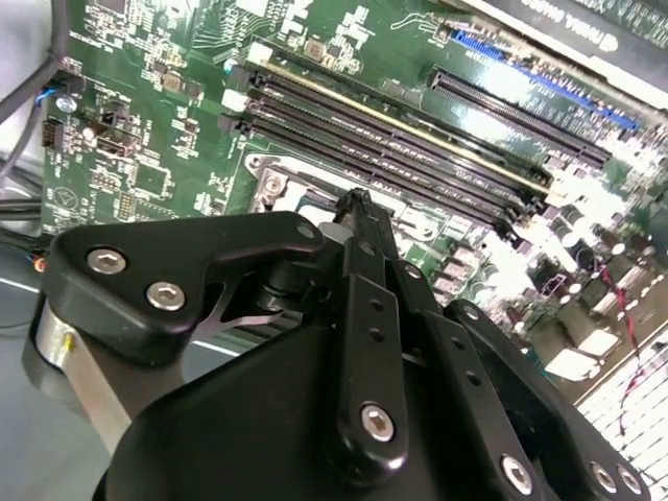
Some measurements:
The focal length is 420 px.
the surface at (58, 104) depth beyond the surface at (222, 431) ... 13 cm
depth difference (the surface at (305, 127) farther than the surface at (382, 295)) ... 9 cm
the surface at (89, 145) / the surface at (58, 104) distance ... 2 cm
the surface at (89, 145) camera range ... 20 cm
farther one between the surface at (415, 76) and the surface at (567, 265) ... the surface at (567, 265)
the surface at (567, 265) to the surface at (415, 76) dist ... 13 cm
